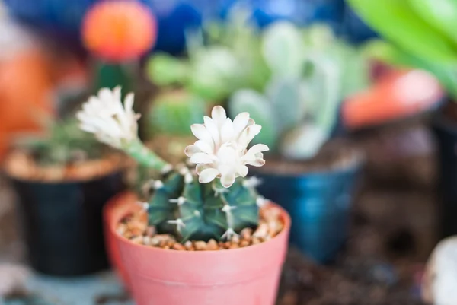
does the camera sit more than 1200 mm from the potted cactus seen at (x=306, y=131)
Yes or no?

no

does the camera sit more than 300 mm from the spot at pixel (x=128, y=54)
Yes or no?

yes

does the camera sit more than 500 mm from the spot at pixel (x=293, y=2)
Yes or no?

yes

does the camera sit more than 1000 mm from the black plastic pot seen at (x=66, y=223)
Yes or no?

no

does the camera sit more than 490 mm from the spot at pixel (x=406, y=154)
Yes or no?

yes

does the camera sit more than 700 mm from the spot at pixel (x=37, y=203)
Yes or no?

no

